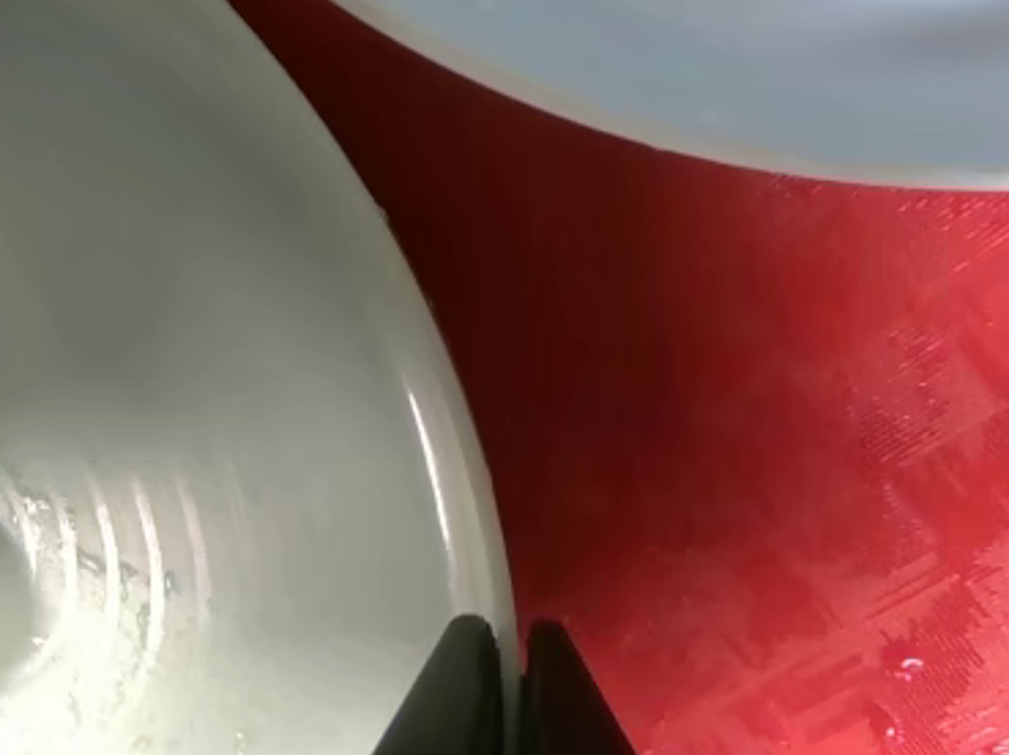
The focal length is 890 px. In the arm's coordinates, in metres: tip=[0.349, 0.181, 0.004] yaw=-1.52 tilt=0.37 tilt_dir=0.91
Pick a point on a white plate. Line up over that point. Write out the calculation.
White plate: pixel (192, 384)
Where the gripper would land: (527, 615)
Gap right in the image ~ -0.043 m
Gap up in the image ~ 0.025 m
Image right, in the arm's axes = (cos(yaw), sin(yaw)) = (cos(-1.52), sin(-1.52)) = (0.051, -0.999)
Image up, in the arm's axes = (-sin(yaw), cos(yaw)) = (0.999, 0.051)
Move = gap right * image right + gap up * image up = -0.043 * (0.051, -0.999) + 0.025 * (0.999, 0.051) = (0.023, 0.044) m
Goal = tip + move = (0.349, 0.181) + (0.023, 0.044) = (0.372, 0.225) m
Distance to move = sqrt(0.023**2 + 0.044**2) = 0.050 m
Lined up before the move (within 0.02 m)? 0.050 >= 0.02, so no
